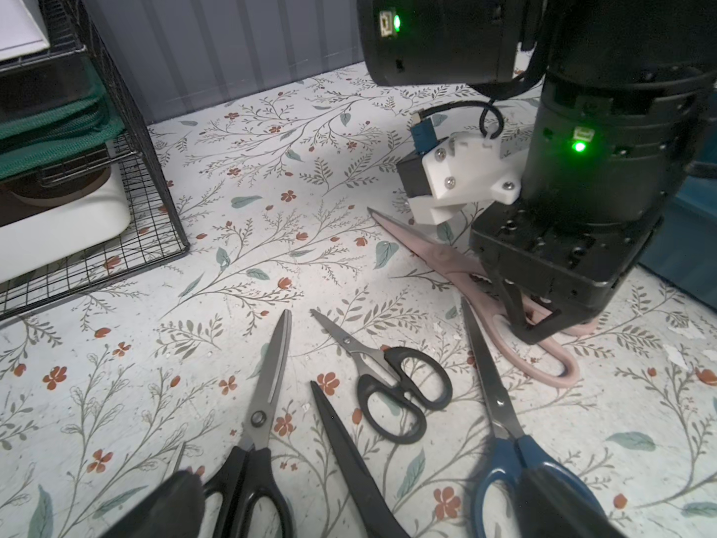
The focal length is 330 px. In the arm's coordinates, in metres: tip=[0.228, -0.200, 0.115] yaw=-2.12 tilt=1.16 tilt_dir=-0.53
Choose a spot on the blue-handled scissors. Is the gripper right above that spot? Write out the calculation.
Blue-handled scissors: at (516, 451)
Spot straight below the gripper: (368, 531)
Error right in the picture ≈ 0.086 m
Error up in the picture ≈ 0.034 m
Picture right, in the arm's axes = (cos(yaw), sin(yaw)) = (cos(-2.12), sin(-2.12)) = (-0.522, -0.853)
Picture up, in the arm's axes = (-sin(yaw), cos(yaw)) = (0.853, -0.522)
Move = error right × picture right + error up × picture up = 0.086 × (-0.522, -0.853) + 0.034 × (0.853, -0.522) = (-0.016, -0.091) m
Target = tip + move = (0.228, -0.200) + (-0.016, -0.091) = (0.212, -0.291) m
Length of the move = √((-0.016)² + (-0.091)²) = 0.092 m
Lined up (within 0.02 m)? 0.092 ≥ 0.02, so no
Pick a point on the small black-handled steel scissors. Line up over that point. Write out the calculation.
Small black-handled steel scissors: at (371, 385)
Spot straight below the gripper: (368, 531)
Error right in the picture ≈ 0.004 m
Error up in the picture ≈ 0.075 m
Picture right, in the arm's axes = (cos(yaw), sin(yaw)) = (cos(-2.12), sin(-2.12)) = (-0.522, -0.853)
Picture up, in the arm's axes = (-sin(yaw), cos(yaw)) = (0.853, -0.522)
Move = error right × picture right + error up × picture up = 0.004 × (-0.522, -0.853) + 0.075 × (0.853, -0.522) = (0.062, -0.043) m
Target = tip + move = (0.228, -0.200) + (0.062, -0.043) = (0.290, -0.243) m
Length of the move = √(0.062² + (-0.043)²) = 0.075 m
Lined up already (within 0.02 m)? 0.075 ≥ 0.02, so no
